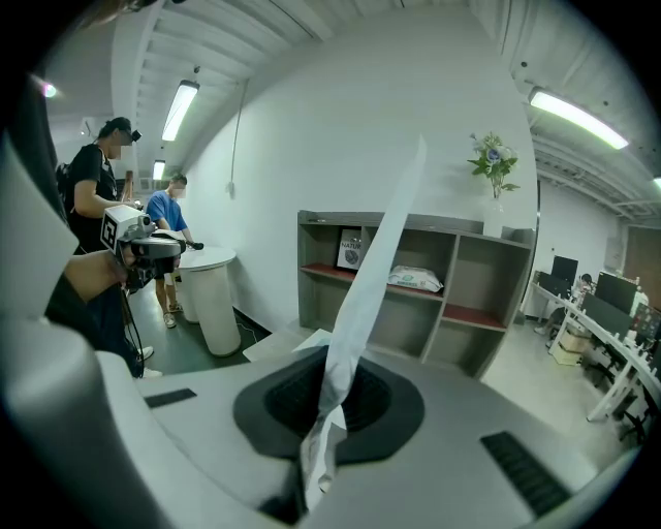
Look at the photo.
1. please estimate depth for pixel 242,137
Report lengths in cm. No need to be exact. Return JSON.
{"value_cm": 104}
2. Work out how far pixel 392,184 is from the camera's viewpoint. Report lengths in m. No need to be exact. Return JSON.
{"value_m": 0.57}
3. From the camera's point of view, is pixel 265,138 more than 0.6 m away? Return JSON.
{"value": true}
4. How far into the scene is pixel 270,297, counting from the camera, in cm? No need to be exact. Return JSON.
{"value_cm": 116}
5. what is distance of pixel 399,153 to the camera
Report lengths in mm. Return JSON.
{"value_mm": 522}
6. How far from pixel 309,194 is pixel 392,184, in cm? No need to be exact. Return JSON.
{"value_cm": 43}
